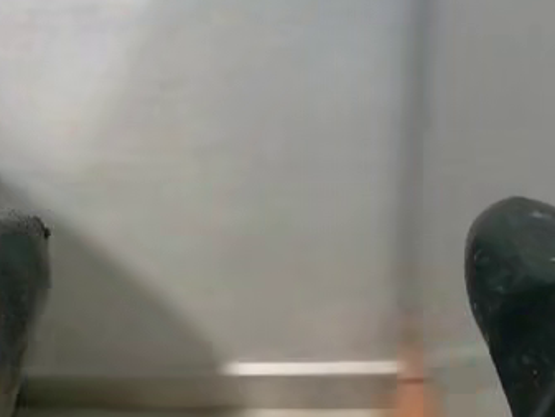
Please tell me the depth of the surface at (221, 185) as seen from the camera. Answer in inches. That's 31.4 inches.
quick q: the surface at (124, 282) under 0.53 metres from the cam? No
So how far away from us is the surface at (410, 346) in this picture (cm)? It's roughly 87.0 centimetres from the lens.
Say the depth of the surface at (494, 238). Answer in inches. Maybe 3.8 inches.
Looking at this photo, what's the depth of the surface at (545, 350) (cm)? About 8.0 centimetres from the camera.
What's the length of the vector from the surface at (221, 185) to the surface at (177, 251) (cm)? My estimate is 10.9 centimetres.
